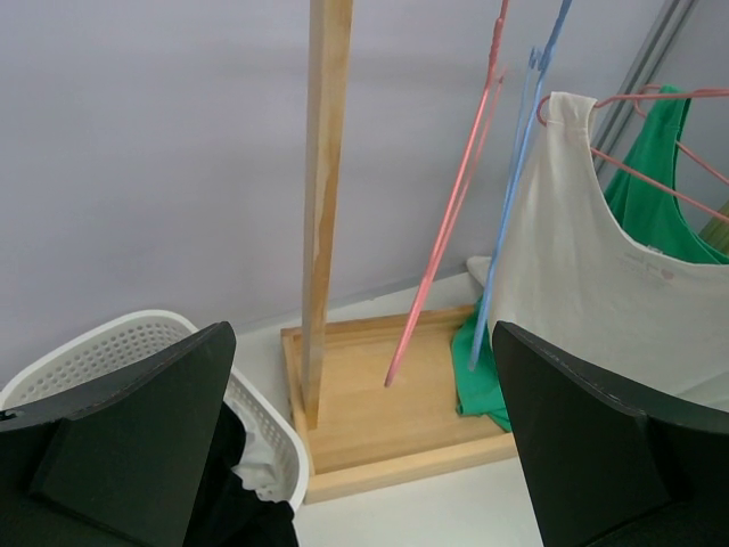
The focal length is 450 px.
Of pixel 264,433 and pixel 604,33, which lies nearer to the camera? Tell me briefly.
pixel 264,433
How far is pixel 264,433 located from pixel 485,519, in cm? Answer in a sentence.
My estimate is 30cm.
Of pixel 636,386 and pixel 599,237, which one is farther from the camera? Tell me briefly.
Looks like pixel 599,237.
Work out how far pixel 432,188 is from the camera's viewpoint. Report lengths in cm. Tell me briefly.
About 72cm from the camera.
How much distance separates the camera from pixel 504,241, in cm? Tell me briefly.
62cm or so.
